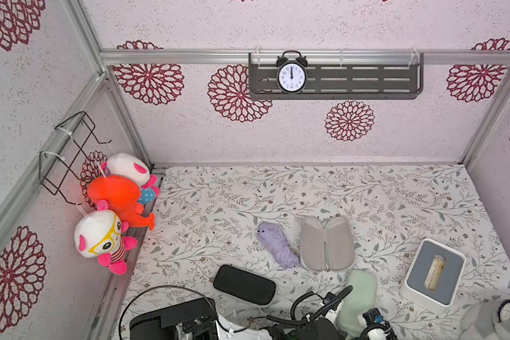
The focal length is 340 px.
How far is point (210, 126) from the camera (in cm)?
115.4
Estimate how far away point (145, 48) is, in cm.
94.2
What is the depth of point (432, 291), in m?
0.878
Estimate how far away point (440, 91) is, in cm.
106.4
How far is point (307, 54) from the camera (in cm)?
93.2
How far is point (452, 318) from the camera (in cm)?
88.5
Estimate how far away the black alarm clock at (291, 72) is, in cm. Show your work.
Endpoints: (291, 51), (291, 94)
Real size ≈ 12.4 cm
Size in the image = 94 − 51 = 43 px
Distance from the camera = focal length × real size ÷ size in the image = 340 × 12.4 ÷ 43 = 98.0 cm
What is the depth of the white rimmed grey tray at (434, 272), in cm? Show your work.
Endpoints: (410, 262), (459, 282)
Real size ≈ 13.7 cm
Size in the image = √((459 − 410)² + (282 − 262)²) = 53 px
Distance from the camera = focal length × real size ÷ size in the image = 340 × 13.7 ÷ 53 = 87.9 cm
